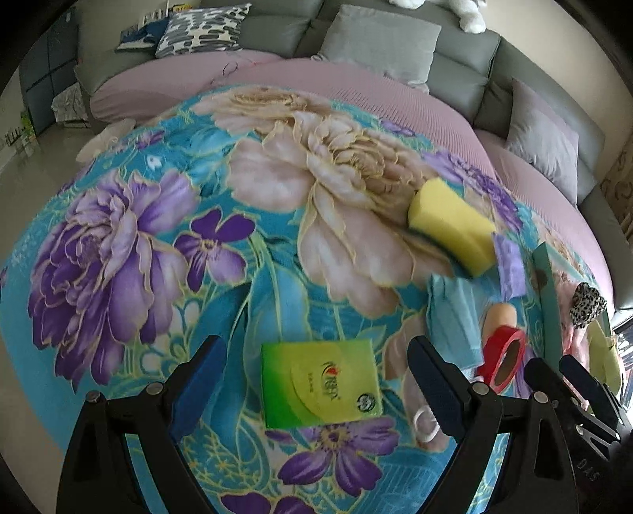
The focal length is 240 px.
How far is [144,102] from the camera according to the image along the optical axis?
0.493m

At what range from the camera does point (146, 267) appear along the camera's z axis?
0.150m

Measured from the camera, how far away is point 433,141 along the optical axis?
1.187 feet

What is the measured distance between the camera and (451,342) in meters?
0.136

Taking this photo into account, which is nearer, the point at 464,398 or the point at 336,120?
the point at 464,398

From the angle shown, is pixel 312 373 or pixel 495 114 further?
pixel 495 114

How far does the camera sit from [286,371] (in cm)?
11.7

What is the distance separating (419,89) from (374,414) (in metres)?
0.870

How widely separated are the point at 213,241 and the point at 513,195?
1.633 feet

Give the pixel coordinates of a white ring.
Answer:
(425, 425)

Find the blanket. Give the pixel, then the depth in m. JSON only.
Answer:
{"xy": [131, 245], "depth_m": 0.155}

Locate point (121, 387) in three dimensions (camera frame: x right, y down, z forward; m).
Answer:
(-0.125, 0.074, 0.106)

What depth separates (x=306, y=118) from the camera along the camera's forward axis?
28.8 centimetres

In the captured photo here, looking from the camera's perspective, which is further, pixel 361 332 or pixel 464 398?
pixel 361 332

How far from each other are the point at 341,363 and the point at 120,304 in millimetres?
155

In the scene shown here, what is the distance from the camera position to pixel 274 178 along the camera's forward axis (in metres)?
0.214

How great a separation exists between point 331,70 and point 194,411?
2.489 feet

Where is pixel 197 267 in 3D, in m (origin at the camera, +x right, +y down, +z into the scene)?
(-0.083, -0.003, 0.158)

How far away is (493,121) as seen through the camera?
0.629 m

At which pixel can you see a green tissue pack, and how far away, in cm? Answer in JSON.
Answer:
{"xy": [321, 386], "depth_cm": 11.6}
